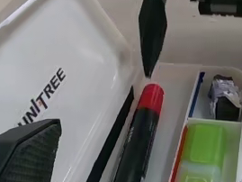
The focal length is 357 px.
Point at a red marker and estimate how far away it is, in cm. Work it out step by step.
Pixel: (133, 164)
Edge pixels: (120, 160), (147, 167)
Apparent size = √((147 − 120)² + (167 − 160)²) = 28 px
Actual size ≈ 1.7 cm
Depth = focal length × actual size / apparent size = 357 × 1.7 / 28 = 21.7 cm
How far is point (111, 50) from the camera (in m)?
0.26
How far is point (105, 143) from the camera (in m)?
0.23
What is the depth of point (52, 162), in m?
0.10
